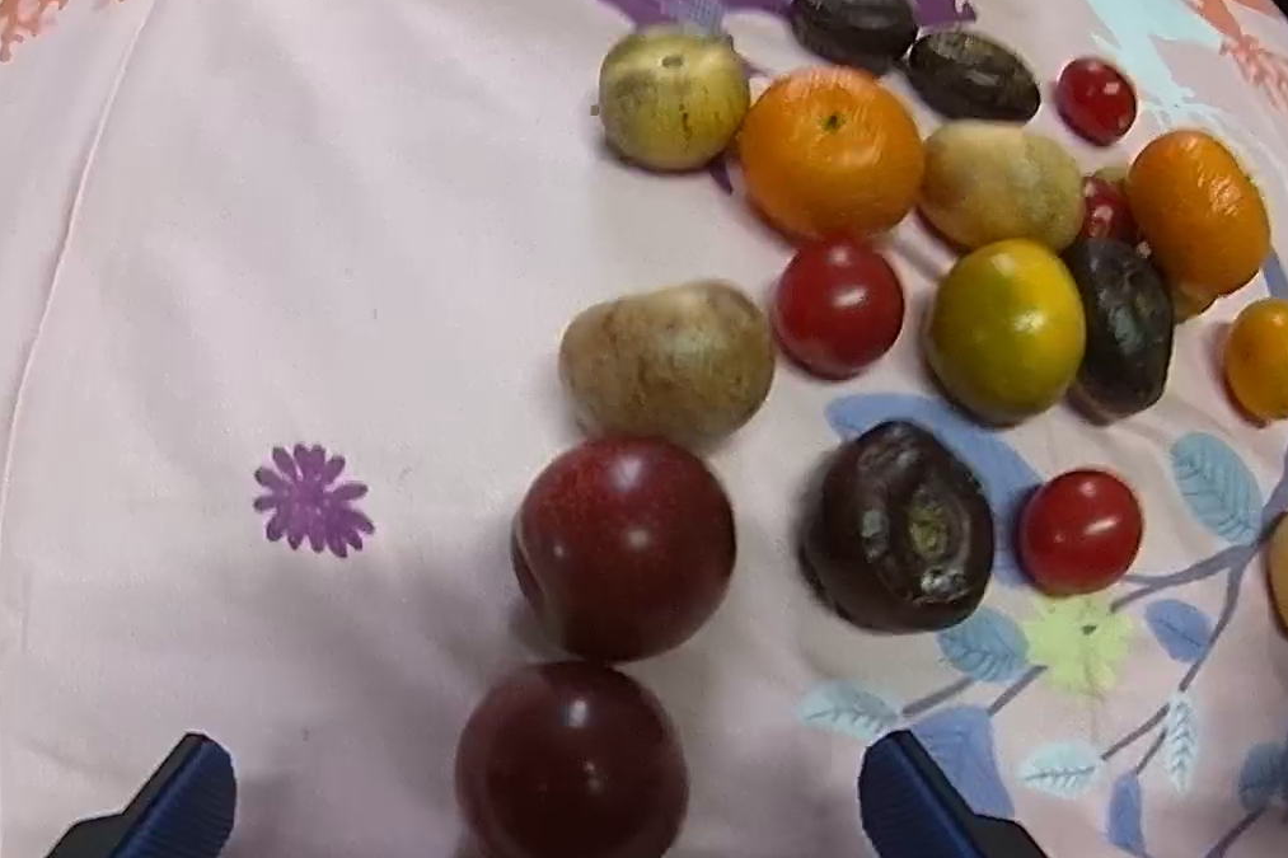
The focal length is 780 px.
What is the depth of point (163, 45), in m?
0.201
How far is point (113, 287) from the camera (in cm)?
17.2
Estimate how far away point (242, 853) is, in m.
0.133
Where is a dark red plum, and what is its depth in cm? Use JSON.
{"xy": [572, 774], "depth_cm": 11.2}
